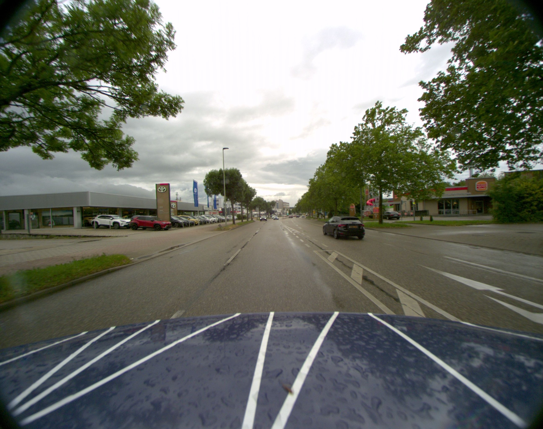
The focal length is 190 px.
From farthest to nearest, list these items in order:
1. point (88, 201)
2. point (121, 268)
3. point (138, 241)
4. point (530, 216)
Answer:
1. point (88, 201)
2. point (530, 216)
3. point (138, 241)
4. point (121, 268)

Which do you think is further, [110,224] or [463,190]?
[463,190]

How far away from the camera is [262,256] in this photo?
7780mm

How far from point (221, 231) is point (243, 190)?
10608 millimetres

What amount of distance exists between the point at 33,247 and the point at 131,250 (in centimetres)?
670

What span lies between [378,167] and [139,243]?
1918cm

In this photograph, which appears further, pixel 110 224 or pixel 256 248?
pixel 110 224

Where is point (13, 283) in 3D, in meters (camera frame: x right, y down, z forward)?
(-5.99, 1.55, 4.41)

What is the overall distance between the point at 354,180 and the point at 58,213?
106 ft

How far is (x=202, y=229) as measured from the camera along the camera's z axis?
2386 centimetres

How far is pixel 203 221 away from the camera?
32.1 meters

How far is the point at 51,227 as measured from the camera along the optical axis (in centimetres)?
2158

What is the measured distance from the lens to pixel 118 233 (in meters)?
17.7

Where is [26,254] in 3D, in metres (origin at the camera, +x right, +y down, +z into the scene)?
(-11.84, 1.80, 9.17)

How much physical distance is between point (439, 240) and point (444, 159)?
12304 mm

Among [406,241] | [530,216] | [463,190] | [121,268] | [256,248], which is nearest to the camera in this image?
[121,268]

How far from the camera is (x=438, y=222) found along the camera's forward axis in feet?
65.7

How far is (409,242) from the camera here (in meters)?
11.0

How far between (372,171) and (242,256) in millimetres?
14428

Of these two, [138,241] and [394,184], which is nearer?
[138,241]

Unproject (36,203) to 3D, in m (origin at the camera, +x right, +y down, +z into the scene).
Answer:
(-25.64, -1.40, 20.67)

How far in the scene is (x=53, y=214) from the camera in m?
20.9

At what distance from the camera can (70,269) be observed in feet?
18.7
